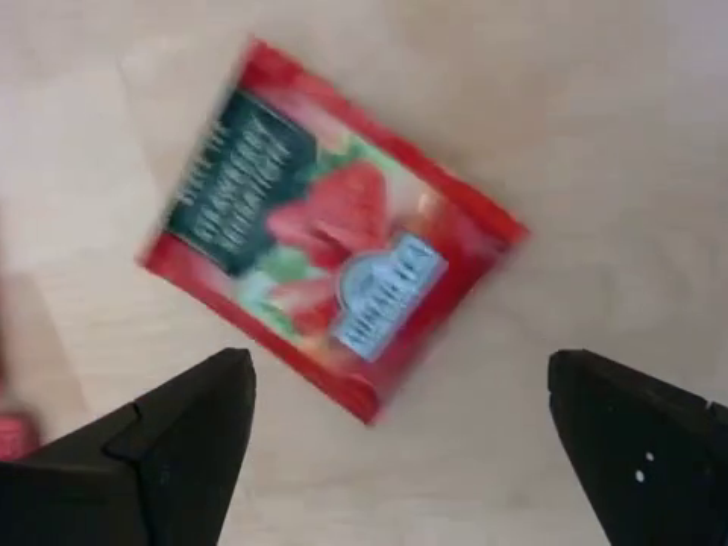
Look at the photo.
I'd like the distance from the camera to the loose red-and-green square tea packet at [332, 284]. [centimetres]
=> 12.3cm
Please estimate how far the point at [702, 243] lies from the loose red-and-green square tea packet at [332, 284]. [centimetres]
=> 8.4cm
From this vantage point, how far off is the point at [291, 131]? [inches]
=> 4.6in
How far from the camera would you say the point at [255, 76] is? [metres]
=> 0.115m
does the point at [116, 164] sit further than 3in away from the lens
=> yep
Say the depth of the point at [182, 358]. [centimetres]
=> 14.4cm
